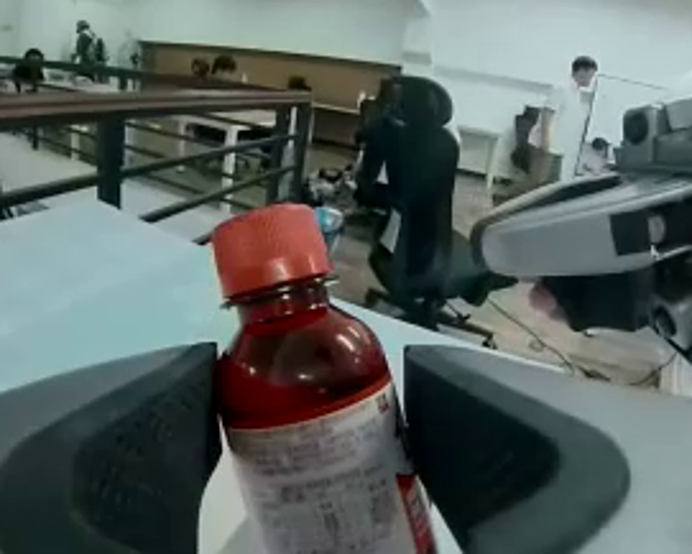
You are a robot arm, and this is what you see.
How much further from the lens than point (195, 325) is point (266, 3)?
Around 13 feet deeper.
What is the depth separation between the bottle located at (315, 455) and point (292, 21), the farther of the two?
My estimate is 15 feet.
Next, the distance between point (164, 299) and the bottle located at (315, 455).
Around 2 feet, point to point.
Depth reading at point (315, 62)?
It's about 16 feet away.
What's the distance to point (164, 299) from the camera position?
Around 2 feet.
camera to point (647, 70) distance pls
I'd say 13 feet.
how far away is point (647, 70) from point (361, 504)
My estimate is 20 feet.
